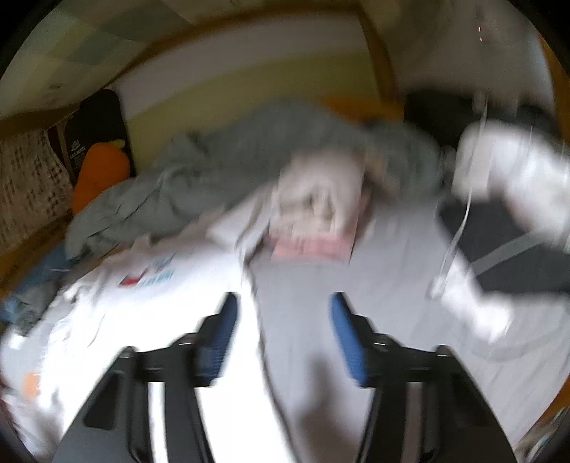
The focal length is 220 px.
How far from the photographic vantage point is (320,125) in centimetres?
62.4

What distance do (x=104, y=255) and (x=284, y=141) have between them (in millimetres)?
776

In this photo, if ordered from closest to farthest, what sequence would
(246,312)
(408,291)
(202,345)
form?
(202,345)
(408,291)
(246,312)

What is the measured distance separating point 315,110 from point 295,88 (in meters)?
0.368

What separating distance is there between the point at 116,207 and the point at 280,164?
678 millimetres

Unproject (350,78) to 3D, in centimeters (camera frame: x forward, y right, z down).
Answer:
(89.6, 35.5, -86.8)

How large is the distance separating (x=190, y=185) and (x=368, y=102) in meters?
1.018

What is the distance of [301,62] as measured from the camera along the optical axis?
842 millimetres

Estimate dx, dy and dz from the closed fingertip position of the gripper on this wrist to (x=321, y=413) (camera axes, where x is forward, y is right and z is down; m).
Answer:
(0.015, 0.032, 0.114)

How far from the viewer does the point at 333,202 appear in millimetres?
292

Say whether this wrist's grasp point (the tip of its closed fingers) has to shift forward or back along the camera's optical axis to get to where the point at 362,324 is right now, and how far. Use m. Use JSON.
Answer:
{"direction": "back", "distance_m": 0.043}

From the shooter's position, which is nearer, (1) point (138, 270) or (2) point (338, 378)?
(2) point (338, 378)

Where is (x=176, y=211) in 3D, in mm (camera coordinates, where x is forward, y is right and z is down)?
(607, -326, -89)

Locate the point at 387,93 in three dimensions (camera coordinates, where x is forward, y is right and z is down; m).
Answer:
(0.882, 0.555, -0.790)

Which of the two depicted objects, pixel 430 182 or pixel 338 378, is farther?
pixel 430 182

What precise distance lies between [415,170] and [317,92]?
788mm

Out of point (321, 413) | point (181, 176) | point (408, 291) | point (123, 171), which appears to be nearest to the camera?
point (321, 413)

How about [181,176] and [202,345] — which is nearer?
[202,345]

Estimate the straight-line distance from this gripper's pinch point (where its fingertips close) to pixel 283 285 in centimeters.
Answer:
17.7

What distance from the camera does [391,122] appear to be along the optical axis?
1.850 feet

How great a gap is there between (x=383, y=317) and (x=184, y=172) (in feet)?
2.368

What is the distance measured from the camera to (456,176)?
0.984ft

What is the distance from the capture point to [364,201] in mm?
420

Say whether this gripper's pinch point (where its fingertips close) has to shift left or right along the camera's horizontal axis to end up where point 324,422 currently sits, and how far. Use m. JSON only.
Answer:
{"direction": "right", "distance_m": 0.033}

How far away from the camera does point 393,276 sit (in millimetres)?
249

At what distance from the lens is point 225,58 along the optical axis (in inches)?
31.14

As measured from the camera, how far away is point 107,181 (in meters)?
0.835
